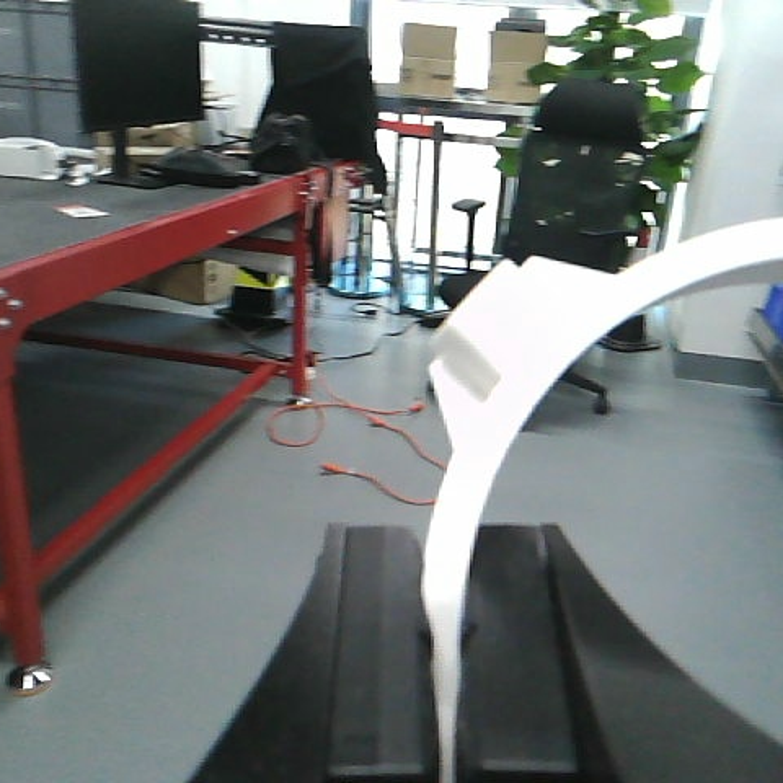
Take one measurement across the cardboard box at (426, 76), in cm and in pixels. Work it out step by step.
Actual span ≈ 25.3 cm
Endpoints: (399, 75), (454, 79)
Span in pixels = sqrt((454 - 399)^2 + (79 - 75)^2) = 55 px
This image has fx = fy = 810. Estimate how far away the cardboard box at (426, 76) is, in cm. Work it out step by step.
Distance from the camera = focal length * actual span / span in pixels = 810 * 25.3 / 55 = 372.6 cm
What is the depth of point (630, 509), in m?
2.270
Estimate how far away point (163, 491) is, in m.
2.210
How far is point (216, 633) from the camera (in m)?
1.696
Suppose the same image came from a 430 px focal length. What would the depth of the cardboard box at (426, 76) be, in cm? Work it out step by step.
Distance from the camera = focal length * actual span / span in pixels = 430 * 25.3 / 55 = 197.8 cm
